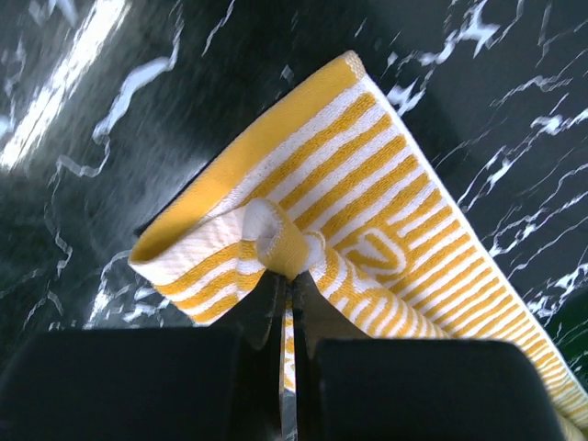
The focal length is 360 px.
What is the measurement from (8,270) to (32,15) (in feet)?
0.424

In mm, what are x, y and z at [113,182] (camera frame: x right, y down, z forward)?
(-90, -21, 176)

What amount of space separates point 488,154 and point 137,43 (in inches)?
7.79

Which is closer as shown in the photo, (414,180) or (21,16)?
(21,16)

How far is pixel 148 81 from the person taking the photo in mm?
156

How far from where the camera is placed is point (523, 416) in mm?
29

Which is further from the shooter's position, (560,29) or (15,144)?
(560,29)

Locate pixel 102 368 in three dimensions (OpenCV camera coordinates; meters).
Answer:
(-0.017, 0.013, 0.031)

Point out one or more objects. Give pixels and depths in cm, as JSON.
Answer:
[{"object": "striped towel", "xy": [413, 211], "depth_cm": 21.5}, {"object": "woven emblem", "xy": [367, 254], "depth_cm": 22.2}]

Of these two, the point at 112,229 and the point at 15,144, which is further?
the point at 112,229

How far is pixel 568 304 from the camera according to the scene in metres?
0.325

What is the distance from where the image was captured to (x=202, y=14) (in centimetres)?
14.7

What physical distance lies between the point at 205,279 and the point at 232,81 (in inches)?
4.00

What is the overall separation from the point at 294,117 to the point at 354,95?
0.030 meters

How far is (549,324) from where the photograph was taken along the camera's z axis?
337mm

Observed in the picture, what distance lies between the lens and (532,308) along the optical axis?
316 mm

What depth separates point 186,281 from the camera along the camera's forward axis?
19.2 centimetres

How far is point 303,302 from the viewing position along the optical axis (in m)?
0.097
